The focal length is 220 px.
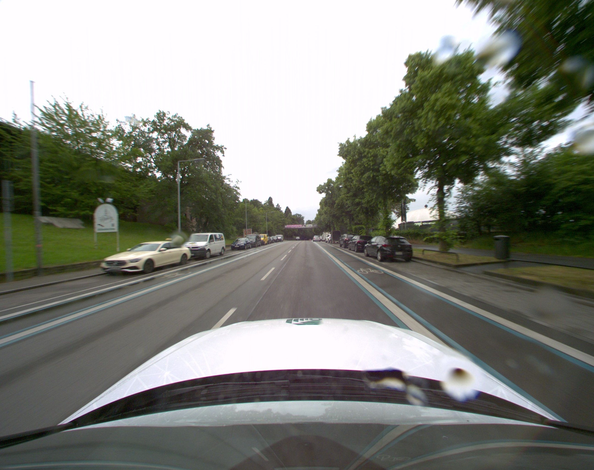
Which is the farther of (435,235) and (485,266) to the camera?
(435,235)

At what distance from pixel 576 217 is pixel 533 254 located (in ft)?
9.87

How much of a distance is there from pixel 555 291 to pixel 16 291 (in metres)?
15.2

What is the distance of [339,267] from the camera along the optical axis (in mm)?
10016

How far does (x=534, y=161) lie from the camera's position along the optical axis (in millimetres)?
12604

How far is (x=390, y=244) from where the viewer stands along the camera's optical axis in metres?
12.1

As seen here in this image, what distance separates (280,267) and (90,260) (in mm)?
10158

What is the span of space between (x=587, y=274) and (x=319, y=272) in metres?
7.47

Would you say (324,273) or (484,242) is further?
(484,242)

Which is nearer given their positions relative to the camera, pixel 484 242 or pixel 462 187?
pixel 484 242

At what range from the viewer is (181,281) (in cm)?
789

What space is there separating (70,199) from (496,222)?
37658mm

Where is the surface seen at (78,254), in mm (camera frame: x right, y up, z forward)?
(-12114, -1131, 12105)

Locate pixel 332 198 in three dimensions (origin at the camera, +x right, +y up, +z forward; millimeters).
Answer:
(4904, 5508, 35154)

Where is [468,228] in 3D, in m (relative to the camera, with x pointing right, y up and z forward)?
(13.36, 0.37, 17.78)

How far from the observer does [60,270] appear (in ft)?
32.9

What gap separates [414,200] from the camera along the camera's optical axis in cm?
5188

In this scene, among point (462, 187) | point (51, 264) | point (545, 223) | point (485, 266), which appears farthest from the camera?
point (462, 187)

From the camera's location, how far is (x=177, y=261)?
500 inches

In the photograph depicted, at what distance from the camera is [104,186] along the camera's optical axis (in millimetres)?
22677

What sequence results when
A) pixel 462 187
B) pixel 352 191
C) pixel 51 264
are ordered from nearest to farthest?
pixel 51 264, pixel 462 187, pixel 352 191

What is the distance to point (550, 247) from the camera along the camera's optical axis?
11009mm

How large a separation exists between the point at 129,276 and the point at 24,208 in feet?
80.4
